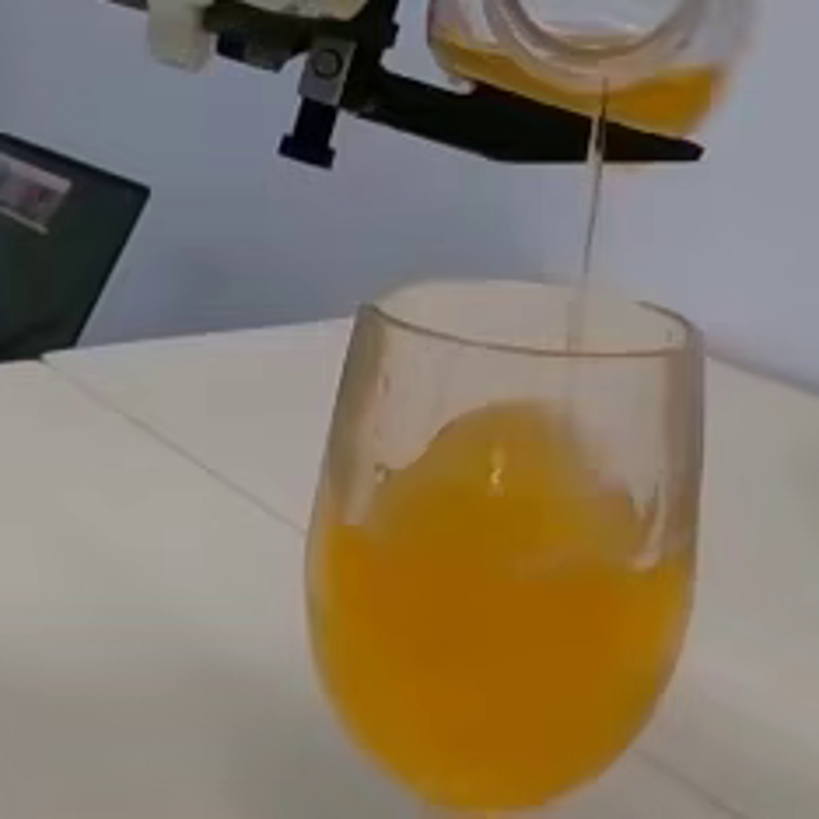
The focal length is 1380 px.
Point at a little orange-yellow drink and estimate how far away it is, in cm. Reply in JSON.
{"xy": [498, 628], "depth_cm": 21.9}
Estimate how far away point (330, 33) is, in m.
0.265
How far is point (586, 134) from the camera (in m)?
0.267
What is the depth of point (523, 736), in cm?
22.7
